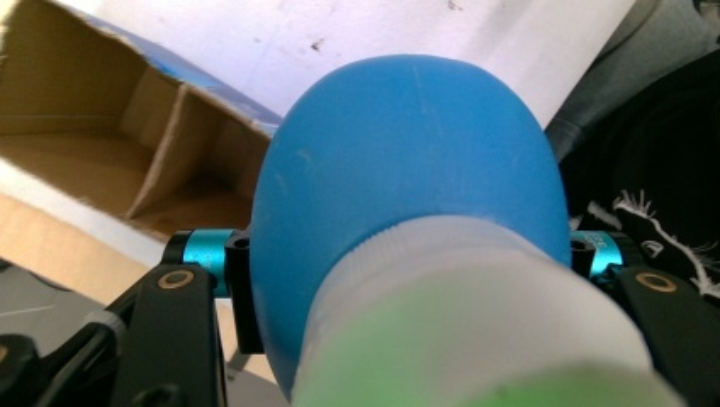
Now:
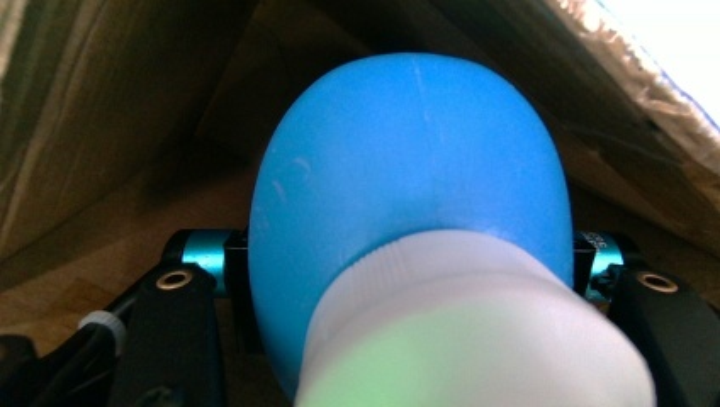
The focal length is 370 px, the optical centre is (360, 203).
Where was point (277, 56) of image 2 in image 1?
[244, 137]
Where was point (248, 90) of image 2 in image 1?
[230, 154]
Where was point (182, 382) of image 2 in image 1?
on the gripper
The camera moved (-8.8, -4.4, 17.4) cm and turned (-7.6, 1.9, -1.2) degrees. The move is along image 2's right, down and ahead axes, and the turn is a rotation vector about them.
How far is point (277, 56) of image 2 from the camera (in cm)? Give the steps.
Same point in image 1: (244, 137)
Lens distortion: small
With the camera's turn undone = (244, 137) rotated by (7.6, -1.9, 1.2) degrees = (228, 81)
Shift in x = 228 - 277 = -49 px
Pixels from centre = 228 - 360 = -132 px
Depth = (focal length * move right - pixels from centre * move ahead) / shift = (370 * (-8.8) - (-132) * 17.4) / (-49) = (-3256 - (-2296.8)) / (-49) = -959.2 / (-49) = 19.6 cm
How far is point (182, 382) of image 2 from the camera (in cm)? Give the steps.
Same point in image 1: it moves with the camera, so can't triangulate
Depth ~ 6.0 cm
